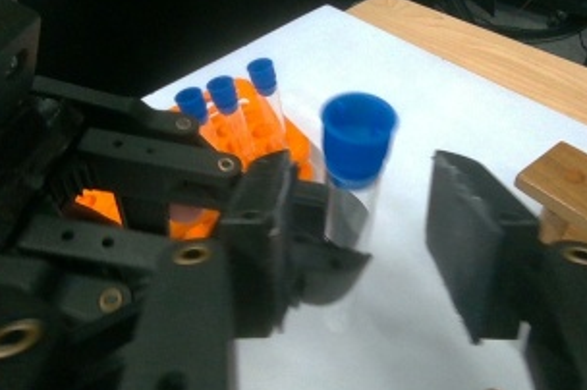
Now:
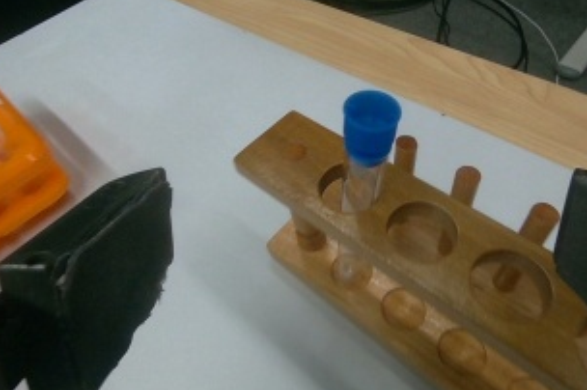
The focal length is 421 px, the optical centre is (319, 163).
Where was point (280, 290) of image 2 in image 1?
hidden
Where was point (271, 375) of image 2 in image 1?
[503, 362]
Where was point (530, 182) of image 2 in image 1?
out of view
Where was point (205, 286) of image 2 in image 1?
[434, 278]
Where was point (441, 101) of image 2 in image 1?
out of view
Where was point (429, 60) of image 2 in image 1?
out of view
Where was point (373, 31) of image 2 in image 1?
[567, 69]
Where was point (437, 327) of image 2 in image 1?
out of view
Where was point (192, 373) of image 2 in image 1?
[431, 347]
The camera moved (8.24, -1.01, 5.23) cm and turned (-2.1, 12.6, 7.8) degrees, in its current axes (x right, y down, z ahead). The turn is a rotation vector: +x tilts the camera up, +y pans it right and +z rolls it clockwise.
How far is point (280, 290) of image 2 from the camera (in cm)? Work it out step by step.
Match in image 1: hidden, so can't triangulate
Depth ≈ 21.9 cm
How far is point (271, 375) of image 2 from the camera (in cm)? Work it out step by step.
Match in image 1: (503, 362)
Lens distortion: small
Corrected for the turn = (503, 362) rotated by (2.1, -12.6, -7.8) degrees = (421, 312)
Disparity in x = 421 - 271 = 150 px
Pixels from centre = 421 - 319 = 102 px
Depth = (focal length · move right - pixels from centre · move ahead) / disparity = (421 · 8.24 - 102 · 5.23) / 150 = (3469.04 - 533.46) / 150 = 2935.58 / 150 = 19.6 cm
